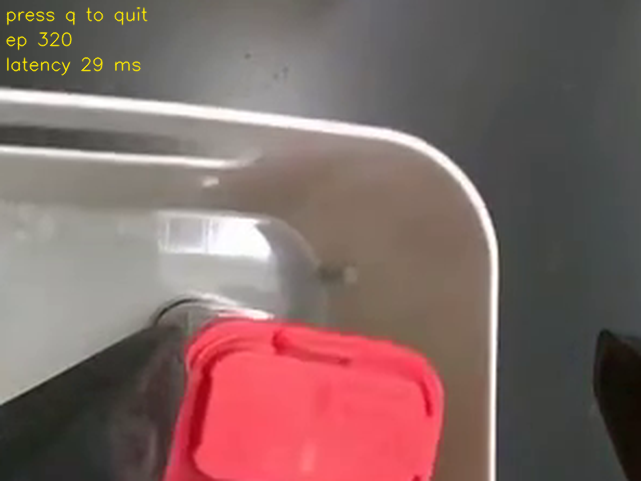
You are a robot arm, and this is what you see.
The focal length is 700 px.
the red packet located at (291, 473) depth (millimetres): 118
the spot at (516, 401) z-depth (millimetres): 229
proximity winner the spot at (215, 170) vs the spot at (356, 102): spot at (215, 170)
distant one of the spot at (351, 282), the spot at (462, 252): spot at (351, 282)
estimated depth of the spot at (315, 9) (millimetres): 216
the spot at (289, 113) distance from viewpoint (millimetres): 211
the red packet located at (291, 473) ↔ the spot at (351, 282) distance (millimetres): 84
